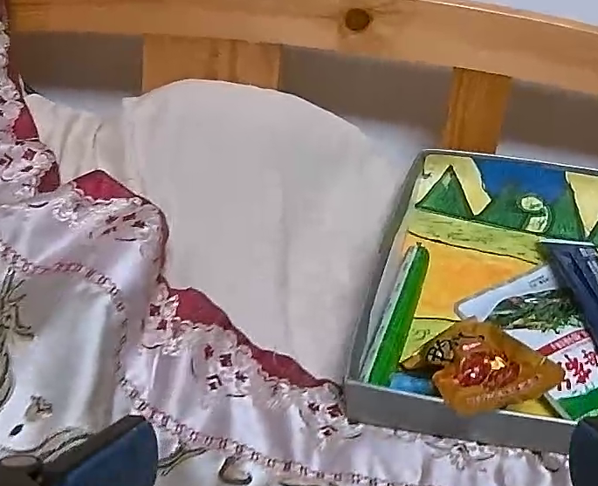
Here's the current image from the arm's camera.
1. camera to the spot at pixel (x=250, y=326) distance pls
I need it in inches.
The camera is 15.1 inches from the spot at pixel (x=250, y=326).
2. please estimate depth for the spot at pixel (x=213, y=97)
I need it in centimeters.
I'd say 48.1 centimeters.
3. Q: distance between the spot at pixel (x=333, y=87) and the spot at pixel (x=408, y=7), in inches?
Somewhere around 3.6 inches.
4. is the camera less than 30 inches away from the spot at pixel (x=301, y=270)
Yes.
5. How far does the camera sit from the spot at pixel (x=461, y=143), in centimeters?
Around 51.3 centimeters.
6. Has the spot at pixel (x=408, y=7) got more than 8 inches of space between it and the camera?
Yes.
